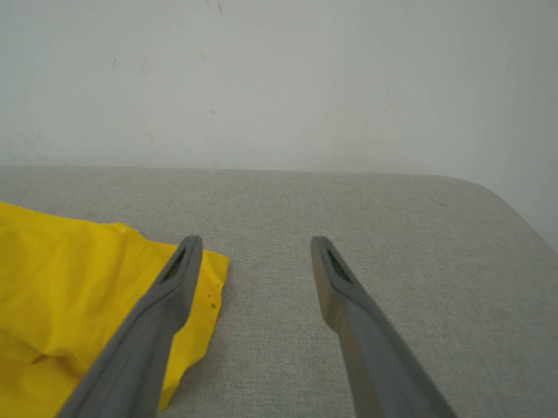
The garment at (16, 285) closer than the point at (118, 355)?
No
Using depth, how far is the garment at (16, 285) from the point at (118, 355)? No need to be exact.
173 millimeters
Quick one: the point at (332, 313) nearer the lens than the point at (47, 102)?
Yes
Need the farther of the point at (512, 52) and the point at (274, 280) from the camera.
The point at (512, 52)
The point at (257, 304) vs the point at (265, 152): is the first one nearer the camera?
Yes
